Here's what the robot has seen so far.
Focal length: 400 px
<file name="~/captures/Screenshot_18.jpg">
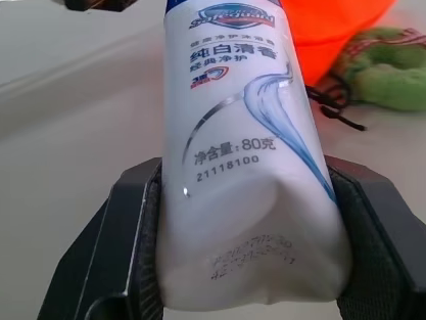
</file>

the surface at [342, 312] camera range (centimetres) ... 7.9
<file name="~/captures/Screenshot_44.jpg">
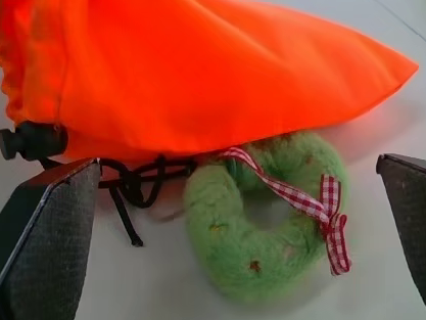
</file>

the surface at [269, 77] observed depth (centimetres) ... 15.8
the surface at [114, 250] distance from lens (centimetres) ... 13.5
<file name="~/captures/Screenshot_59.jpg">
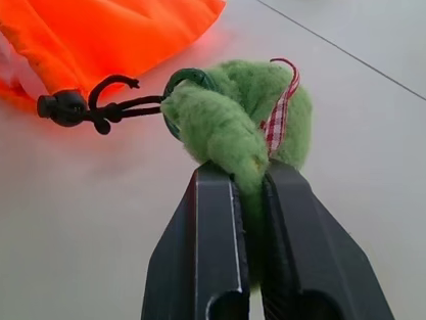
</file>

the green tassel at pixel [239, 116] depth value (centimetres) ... 9.1
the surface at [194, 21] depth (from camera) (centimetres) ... 28.5
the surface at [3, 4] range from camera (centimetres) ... 18.9
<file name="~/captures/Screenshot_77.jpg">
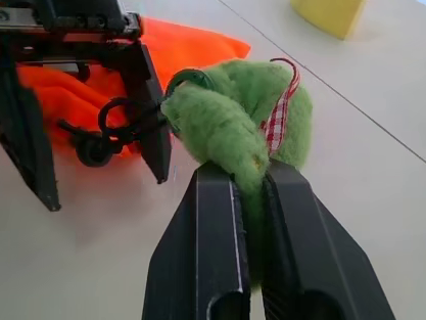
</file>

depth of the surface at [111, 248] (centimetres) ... 18.0
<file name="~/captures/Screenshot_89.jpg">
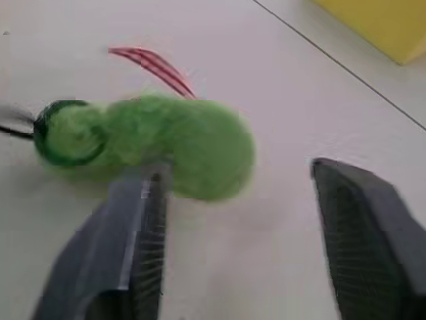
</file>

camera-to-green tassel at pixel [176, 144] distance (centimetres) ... 13.2
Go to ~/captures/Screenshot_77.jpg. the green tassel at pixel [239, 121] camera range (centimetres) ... 9.0
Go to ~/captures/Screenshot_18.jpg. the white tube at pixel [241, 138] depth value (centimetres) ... 7.4
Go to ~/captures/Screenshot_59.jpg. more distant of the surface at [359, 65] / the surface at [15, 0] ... surface at [359, 65]
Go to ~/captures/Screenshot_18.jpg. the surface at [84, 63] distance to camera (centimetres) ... 33.4
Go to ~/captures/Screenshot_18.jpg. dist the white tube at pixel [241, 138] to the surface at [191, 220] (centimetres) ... 1.7
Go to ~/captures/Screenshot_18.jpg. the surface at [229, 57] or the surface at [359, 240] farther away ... surface at [229, 57]
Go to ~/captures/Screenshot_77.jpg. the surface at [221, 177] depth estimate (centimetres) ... 7.8
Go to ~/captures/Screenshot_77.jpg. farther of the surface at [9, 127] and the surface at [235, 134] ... surface at [9, 127]
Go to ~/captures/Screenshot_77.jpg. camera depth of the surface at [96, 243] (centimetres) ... 17.9
